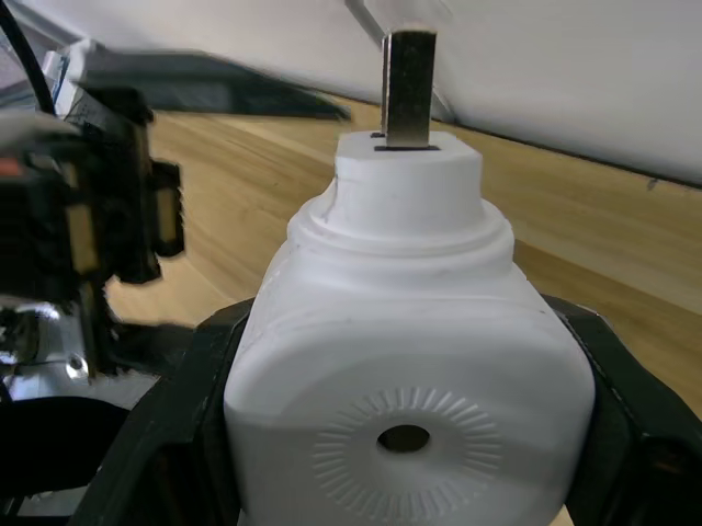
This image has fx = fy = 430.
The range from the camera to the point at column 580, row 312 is 8 cm.
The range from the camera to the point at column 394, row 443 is 7 cm.
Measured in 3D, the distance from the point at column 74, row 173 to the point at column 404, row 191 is 11 cm.
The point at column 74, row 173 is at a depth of 12 cm.
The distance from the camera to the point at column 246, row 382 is 6 cm.
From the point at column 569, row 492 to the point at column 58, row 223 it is 14 cm.
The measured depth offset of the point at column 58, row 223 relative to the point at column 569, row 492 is 5 cm.
